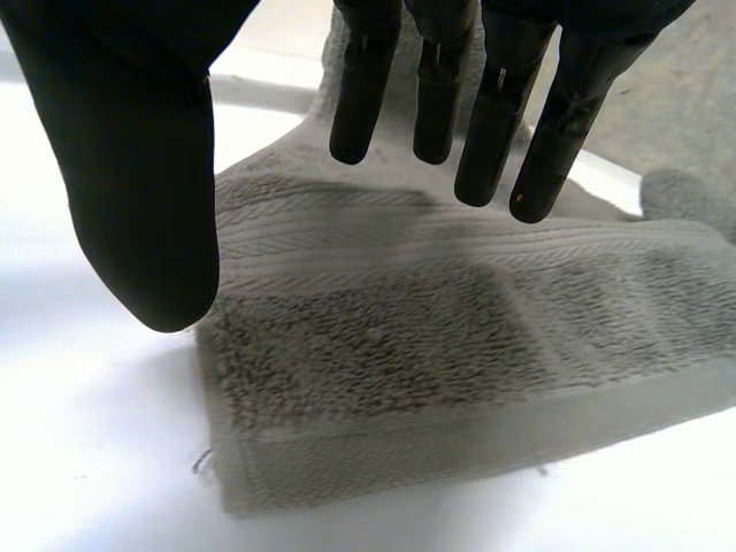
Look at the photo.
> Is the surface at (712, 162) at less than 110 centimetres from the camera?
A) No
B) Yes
B
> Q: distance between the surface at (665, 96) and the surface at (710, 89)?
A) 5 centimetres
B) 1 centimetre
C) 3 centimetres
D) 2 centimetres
A
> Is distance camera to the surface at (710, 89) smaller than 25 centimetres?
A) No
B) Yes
A
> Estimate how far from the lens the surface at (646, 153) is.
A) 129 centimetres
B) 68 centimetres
B
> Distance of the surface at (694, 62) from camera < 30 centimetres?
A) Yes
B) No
B
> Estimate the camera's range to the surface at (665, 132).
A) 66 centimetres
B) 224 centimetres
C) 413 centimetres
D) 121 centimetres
A
